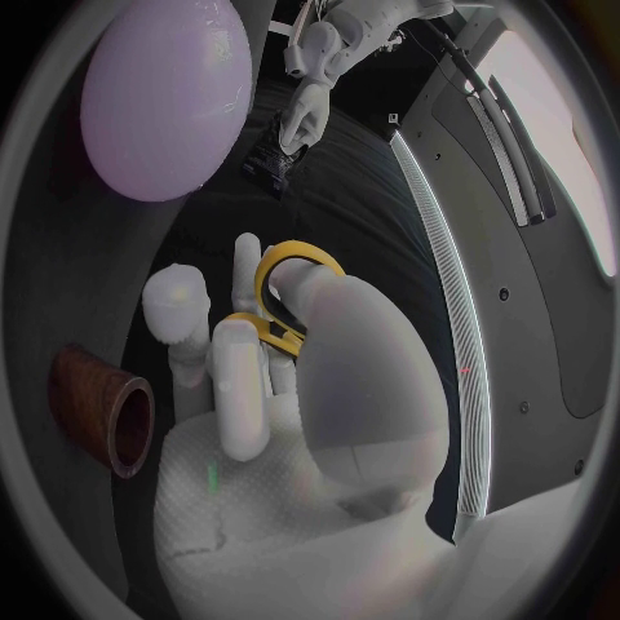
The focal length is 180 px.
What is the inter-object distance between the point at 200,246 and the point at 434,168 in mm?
2198

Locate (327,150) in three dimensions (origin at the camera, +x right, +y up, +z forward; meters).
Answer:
(0.181, 1.033, 1.179)

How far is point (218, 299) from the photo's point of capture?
562 mm

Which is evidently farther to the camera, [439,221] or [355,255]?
[439,221]

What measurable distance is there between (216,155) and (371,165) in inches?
70.81

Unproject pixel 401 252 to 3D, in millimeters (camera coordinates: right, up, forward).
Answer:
(701, 335, 1133)

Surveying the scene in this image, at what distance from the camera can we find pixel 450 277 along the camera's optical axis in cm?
119.2

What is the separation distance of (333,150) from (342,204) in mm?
585

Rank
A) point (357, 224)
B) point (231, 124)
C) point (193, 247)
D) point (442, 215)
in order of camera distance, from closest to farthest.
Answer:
point (231, 124)
point (193, 247)
point (357, 224)
point (442, 215)

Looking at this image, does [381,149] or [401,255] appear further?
[381,149]

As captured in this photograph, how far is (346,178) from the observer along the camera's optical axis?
1.135 metres

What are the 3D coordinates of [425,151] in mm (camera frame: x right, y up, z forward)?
(1411, 1483, 1422)

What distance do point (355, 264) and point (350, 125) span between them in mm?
1836

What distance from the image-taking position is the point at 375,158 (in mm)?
1544

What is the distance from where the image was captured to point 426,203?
56.51 inches

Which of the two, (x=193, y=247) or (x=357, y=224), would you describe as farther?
(x=357, y=224)

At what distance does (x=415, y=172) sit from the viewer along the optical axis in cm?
158.0

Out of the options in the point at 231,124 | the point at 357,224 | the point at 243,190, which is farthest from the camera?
the point at 357,224

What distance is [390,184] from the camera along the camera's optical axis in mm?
1459

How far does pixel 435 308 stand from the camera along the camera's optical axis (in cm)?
114.8

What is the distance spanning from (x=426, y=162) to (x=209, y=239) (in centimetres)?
224.3

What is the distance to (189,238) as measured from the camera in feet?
1.900

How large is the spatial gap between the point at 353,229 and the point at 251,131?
0.899m
